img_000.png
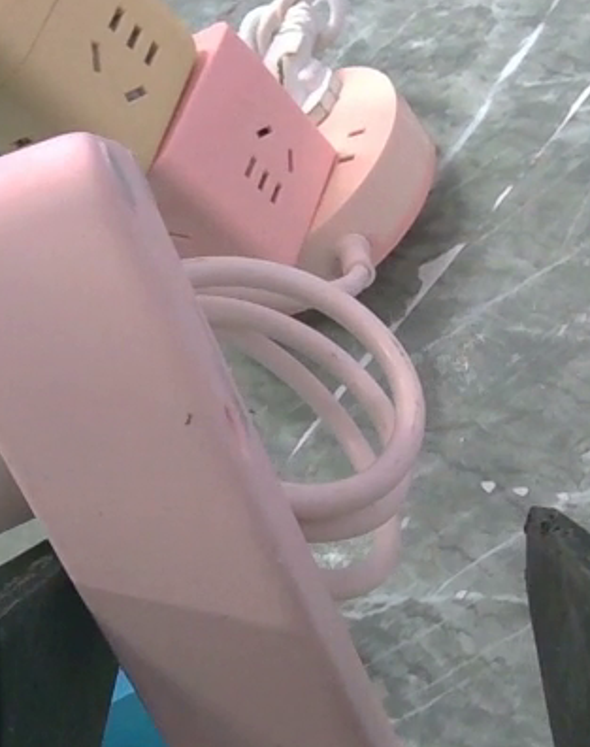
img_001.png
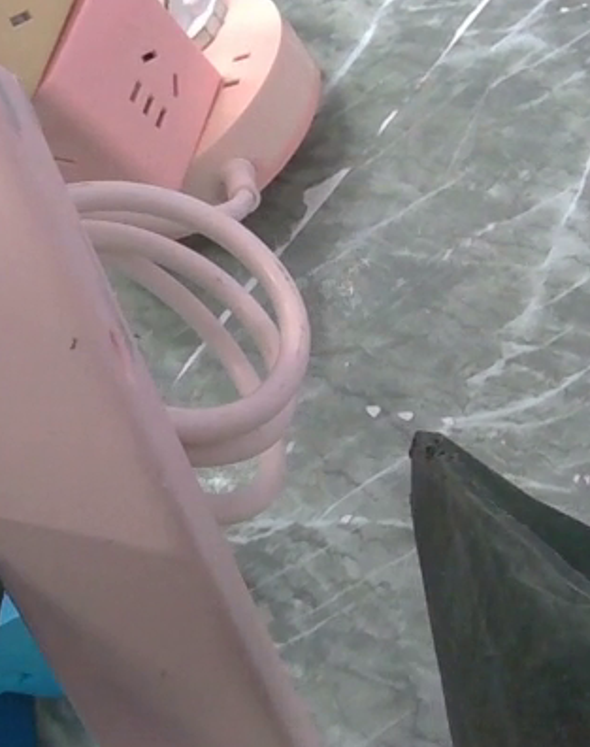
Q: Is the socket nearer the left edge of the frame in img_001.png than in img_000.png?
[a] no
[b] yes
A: b
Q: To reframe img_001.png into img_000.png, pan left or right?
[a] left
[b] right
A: a
